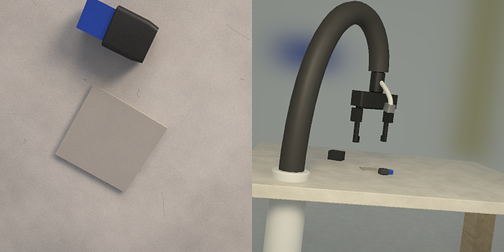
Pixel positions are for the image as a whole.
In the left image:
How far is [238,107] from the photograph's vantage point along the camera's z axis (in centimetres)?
18.0

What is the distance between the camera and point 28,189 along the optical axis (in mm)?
207

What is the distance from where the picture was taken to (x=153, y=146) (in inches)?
7.41

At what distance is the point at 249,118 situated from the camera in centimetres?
18.1

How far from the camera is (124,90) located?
182mm

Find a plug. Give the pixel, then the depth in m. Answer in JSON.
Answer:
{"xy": [118, 29], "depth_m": 0.156}

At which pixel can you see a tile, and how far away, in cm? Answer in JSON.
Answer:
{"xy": [110, 138], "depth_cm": 18.9}

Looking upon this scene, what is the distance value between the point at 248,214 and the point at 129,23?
5.87 inches

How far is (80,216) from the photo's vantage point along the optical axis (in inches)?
8.26

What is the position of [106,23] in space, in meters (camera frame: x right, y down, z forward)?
(-0.010, -0.054, 0.158)

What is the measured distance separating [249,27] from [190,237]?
0.145 metres

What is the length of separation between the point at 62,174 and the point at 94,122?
4.5 centimetres

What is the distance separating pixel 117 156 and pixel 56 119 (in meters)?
0.046

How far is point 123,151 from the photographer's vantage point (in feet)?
0.625

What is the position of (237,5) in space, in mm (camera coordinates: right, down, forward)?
(63, -68, 164)

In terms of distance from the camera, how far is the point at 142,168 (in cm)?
19.6
